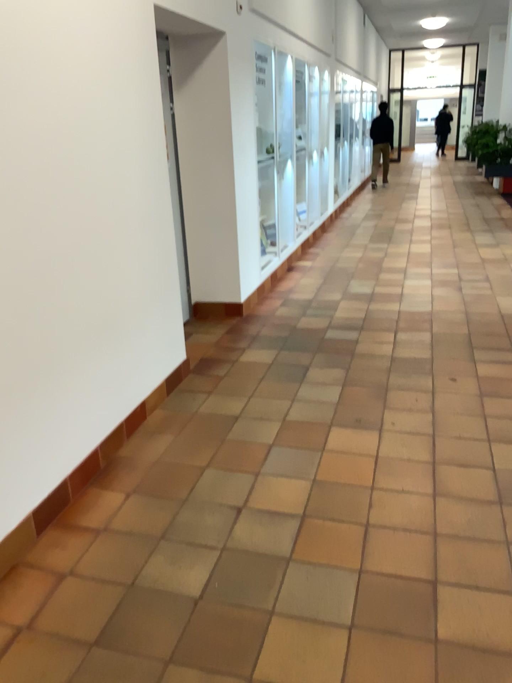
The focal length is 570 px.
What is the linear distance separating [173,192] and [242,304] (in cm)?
134

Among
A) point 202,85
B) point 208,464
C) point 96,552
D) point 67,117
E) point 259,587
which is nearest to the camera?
point 259,587

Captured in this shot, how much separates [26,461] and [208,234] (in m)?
2.78

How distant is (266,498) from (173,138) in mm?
3006

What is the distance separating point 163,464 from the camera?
8.78 feet

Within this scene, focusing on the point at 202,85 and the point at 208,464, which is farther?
the point at 202,85

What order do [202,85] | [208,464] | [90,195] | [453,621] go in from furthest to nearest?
[202,85], [208,464], [90,195], [453,621]

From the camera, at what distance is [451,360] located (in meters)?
3.63

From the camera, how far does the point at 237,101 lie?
4215mm

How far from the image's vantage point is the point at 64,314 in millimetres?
2346

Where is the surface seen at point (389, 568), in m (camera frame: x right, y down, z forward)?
(0.47, 0.82, 1.99)

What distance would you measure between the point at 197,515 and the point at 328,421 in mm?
957

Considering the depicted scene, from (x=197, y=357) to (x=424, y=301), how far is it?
81.8 inches

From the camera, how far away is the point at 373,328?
4281 millimetres

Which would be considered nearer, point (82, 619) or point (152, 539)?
point (82, 619)

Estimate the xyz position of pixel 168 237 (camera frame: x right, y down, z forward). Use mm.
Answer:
(-520, -578, 3418)

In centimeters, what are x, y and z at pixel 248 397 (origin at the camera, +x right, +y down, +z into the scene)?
(-4, 37, 330)

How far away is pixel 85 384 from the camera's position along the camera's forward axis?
2535mm

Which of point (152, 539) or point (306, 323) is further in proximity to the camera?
point (306, 323)

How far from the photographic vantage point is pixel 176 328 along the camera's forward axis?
357cm

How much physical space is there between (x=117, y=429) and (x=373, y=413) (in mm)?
1335

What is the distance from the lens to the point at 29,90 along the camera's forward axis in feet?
6.74

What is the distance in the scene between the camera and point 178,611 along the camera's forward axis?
185 centimetres
